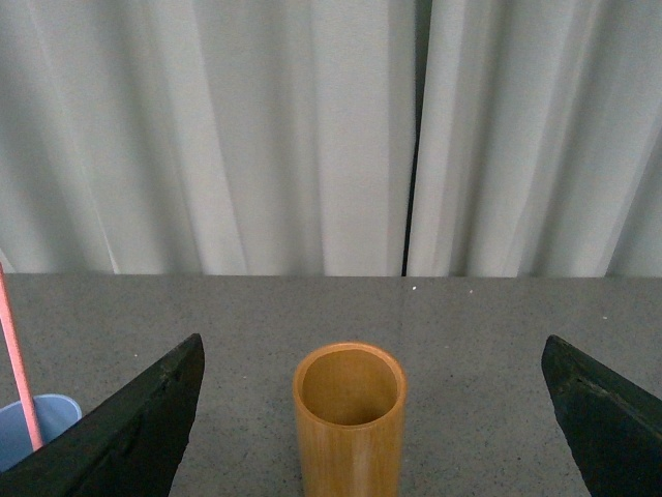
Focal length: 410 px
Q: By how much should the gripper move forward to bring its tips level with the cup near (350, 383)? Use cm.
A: 15.9 centimetres along the approach axis.
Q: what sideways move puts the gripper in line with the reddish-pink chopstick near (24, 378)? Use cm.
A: My estimate is 23.0 centimetres to the left.
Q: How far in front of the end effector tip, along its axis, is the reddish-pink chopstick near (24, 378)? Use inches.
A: It's 5.2 inches.
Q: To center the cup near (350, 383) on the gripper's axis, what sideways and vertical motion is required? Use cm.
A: Move the gripper 0.6 centimetres to the right and 18.6 centimetres down.
